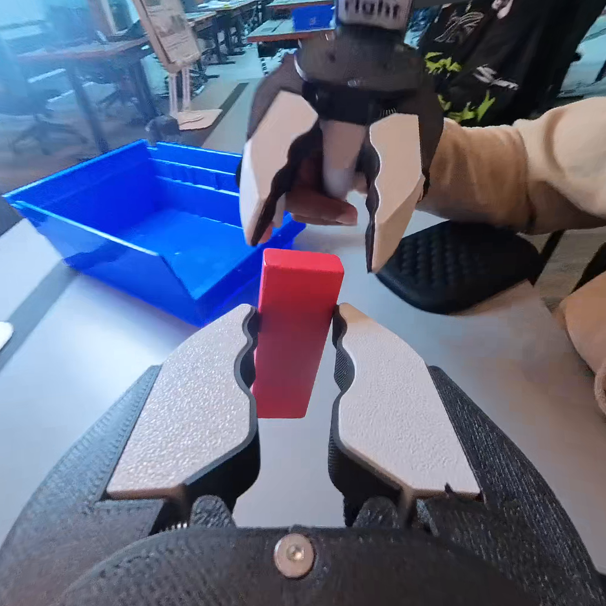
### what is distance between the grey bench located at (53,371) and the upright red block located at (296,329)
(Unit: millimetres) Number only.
317

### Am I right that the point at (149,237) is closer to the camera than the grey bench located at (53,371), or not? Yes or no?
No

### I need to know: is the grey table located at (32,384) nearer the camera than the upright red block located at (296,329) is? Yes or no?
No

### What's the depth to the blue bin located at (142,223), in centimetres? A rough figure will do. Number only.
54

